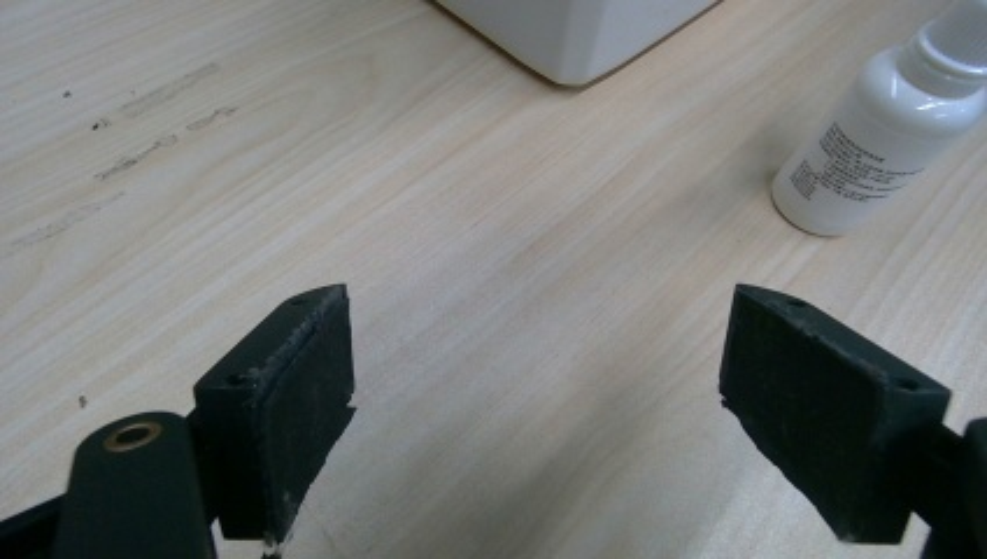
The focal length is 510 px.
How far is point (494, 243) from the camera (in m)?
0.166
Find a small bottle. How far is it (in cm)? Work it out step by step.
Location: (913, 103)
Opposite edges: (858, 77), (930, 159)
Span in the image = √((930 - 858)² + (159 - 77)²) = 109 px
Real span ≈ 2.9 cm
Depth = focal length · real span / span in the image = 510 · 2.9 / 109 = 13.6 cm
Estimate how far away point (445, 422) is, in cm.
13.9
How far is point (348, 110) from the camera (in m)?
0.193
